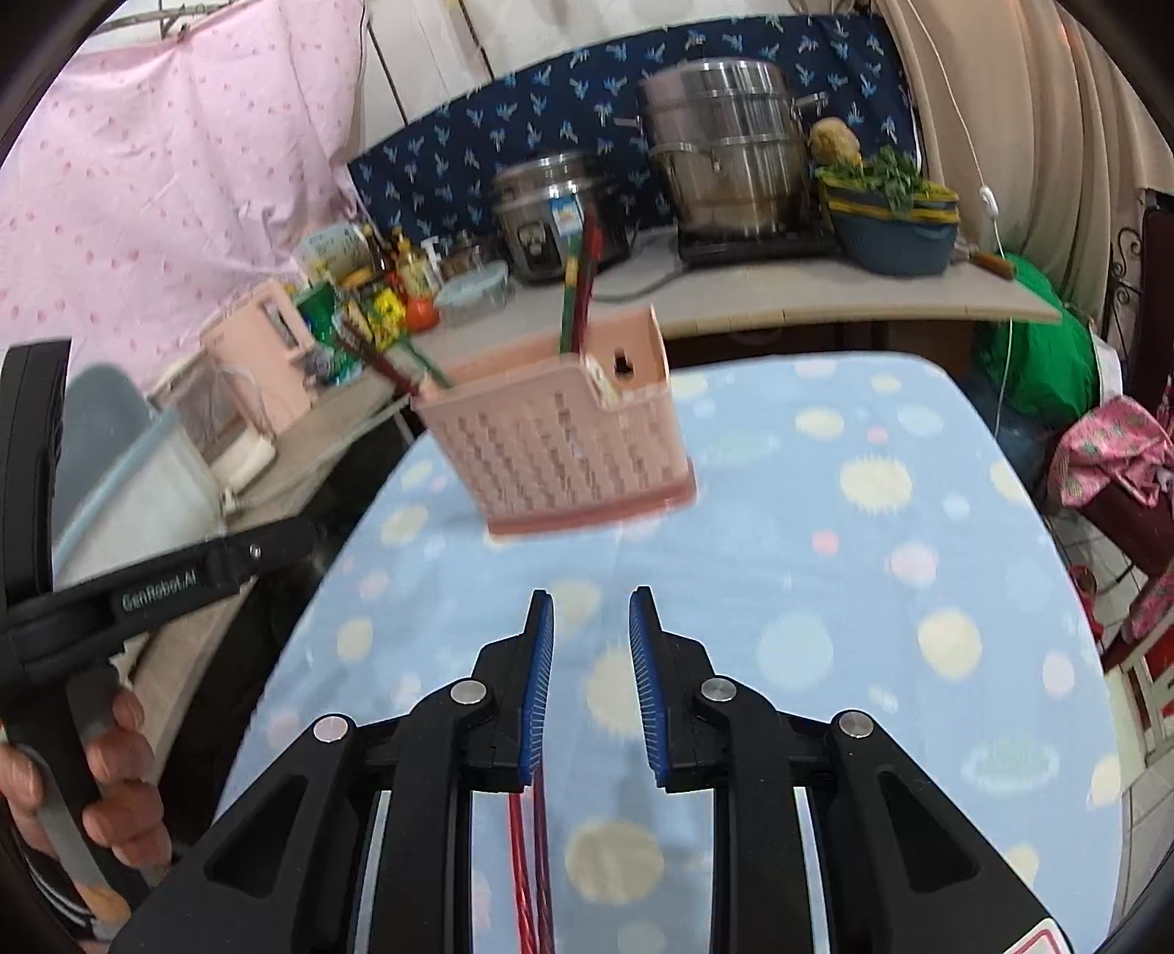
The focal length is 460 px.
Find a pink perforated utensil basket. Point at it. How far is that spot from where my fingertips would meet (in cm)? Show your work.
Where the fingertips would meet: at (593, 618), depth ≈ 12.9 cm
Pink perforated utensil basket: at (548, 448), depth ≈ 32.0 cm
Ahead = object depth - fingertip depth = 32.0 - 12.9 = 19.1 cm
Right of the fingertips ≈ -3.0 cm
Down from the fingertips ≈ -6.8 cm
Distance = sqrt(ahead^2 + right^2 + down^2) = sqrt(19.1^2 + (-3.0)^2 + (-6.8)^2) = 20.5 cm
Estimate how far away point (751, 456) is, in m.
0.367
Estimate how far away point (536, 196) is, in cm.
69.9
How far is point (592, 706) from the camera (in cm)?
25.2
